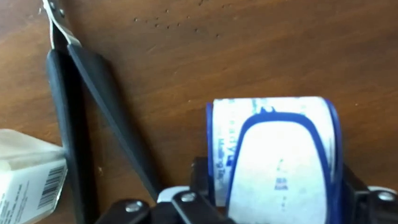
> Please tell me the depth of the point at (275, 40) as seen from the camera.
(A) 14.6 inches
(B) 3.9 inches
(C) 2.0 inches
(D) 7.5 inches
(D)
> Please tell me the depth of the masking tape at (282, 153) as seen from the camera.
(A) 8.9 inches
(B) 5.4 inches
(B)
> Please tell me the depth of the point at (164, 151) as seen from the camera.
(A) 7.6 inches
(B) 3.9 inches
(A)
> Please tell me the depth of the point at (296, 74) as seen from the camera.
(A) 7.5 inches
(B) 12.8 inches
(A)
